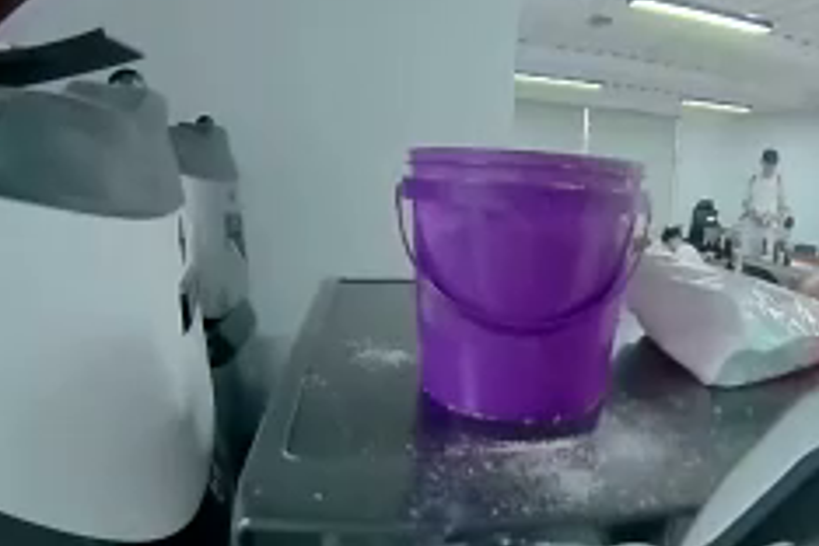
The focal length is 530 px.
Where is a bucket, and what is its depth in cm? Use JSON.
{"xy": [519, 285], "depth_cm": 30.1}
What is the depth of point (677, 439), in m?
0.305
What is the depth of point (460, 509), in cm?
23.0
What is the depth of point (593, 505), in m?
0.236
